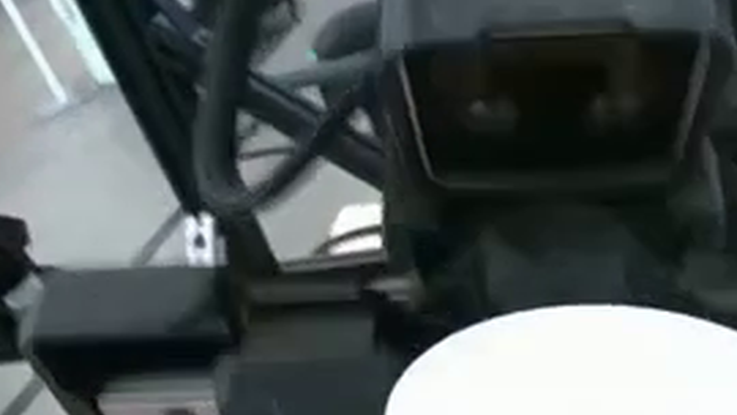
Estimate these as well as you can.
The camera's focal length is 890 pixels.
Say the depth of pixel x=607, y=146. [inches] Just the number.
5.7
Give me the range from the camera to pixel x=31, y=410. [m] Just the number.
2.334
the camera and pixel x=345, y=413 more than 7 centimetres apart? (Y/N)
Y
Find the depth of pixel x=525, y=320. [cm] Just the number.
9.6
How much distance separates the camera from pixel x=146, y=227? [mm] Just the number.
2977
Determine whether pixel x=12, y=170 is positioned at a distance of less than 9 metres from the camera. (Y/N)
Y
